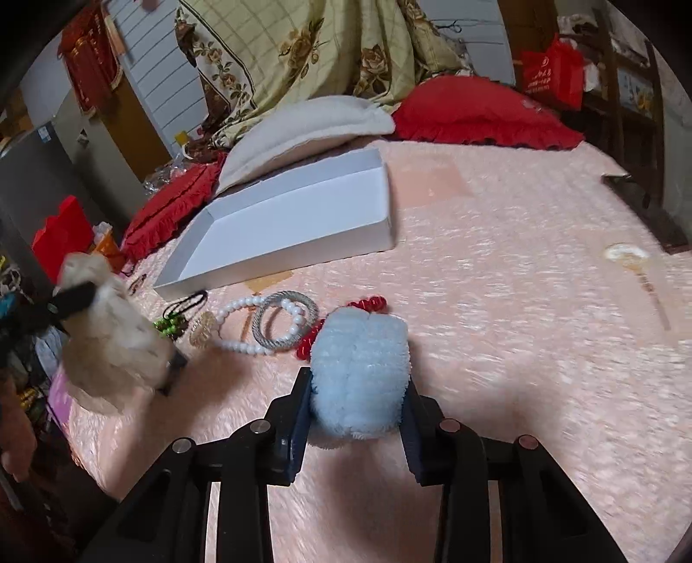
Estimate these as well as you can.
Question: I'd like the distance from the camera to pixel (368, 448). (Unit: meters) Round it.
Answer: Approx. 0.14 m

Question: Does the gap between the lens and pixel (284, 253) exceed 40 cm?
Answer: No

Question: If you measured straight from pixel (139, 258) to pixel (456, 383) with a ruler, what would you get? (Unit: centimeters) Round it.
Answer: Approx. 73 cm

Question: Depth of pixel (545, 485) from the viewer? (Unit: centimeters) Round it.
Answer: Approx. 5 cm

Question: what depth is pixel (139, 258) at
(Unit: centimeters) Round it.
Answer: Approx. 52 cm

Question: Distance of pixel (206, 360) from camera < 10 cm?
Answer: No

